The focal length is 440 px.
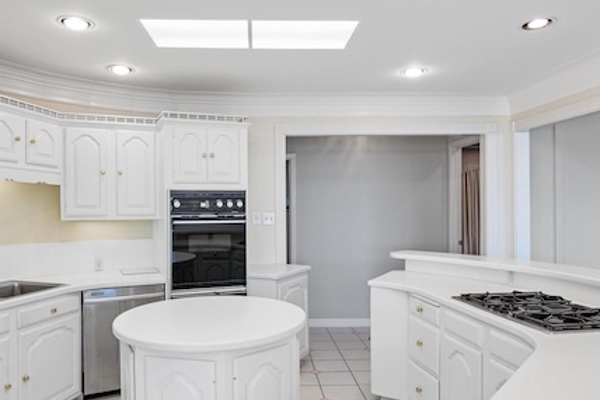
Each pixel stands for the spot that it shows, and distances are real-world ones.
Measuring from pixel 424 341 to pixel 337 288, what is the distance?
2.45 m

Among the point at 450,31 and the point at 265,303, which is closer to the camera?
the point at 265,303

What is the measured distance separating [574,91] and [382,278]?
2.12 m

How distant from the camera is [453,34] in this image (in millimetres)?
2864

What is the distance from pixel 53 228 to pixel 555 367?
3.50 meters

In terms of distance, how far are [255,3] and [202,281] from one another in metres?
2.17

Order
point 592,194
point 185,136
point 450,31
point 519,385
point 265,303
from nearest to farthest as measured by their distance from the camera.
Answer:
point 519,385 → point 265,303 → point 450,31 → point 185,136 → point 592,194

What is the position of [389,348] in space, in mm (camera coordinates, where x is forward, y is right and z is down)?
(3190, 621, 1061)

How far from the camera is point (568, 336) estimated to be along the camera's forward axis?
1.85 m

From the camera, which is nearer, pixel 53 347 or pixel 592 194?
pixel 53 347

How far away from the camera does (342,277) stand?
5344mm

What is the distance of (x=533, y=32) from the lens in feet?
9.49

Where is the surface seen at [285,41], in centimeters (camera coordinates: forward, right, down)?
(306, -11, -110)

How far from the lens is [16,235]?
320 cm

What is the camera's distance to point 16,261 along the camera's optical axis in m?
3.19

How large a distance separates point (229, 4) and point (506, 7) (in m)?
1.51

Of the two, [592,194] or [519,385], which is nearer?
[519,385]

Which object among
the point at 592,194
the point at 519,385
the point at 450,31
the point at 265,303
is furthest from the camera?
the point at 592,194

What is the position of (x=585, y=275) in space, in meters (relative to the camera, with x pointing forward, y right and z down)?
(2.49, 1.51, 0.41)

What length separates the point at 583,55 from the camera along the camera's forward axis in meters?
3.31

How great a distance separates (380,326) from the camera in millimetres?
3231

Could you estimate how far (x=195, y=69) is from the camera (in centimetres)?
341

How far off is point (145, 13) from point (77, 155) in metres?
1.49
